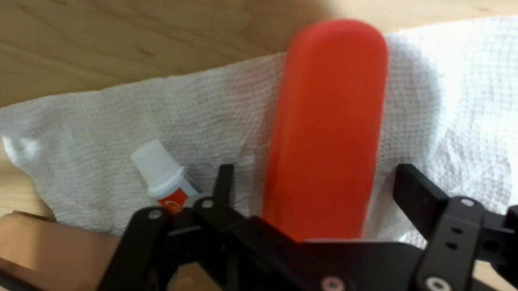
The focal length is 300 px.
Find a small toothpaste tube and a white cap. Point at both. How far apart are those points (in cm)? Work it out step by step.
Small toothpaste tube: pixel (170, 186), depth ≈ 15.5 cm
White cap: pixel (159, 167), depth ≈ 15.8 cm
Gap across the image ≈ 1.2 cm
Depth gap = 15.8 − 15.5 = 0.3 cm
Distance = √(gap across the image² + depth gap²) = √(1.2² + 0.3²) = 1.2 cm
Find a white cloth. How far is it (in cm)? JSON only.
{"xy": [74, 133], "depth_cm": 16.3}
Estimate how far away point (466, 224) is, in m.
0.096
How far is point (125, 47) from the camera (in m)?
0.144
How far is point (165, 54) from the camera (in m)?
0.145
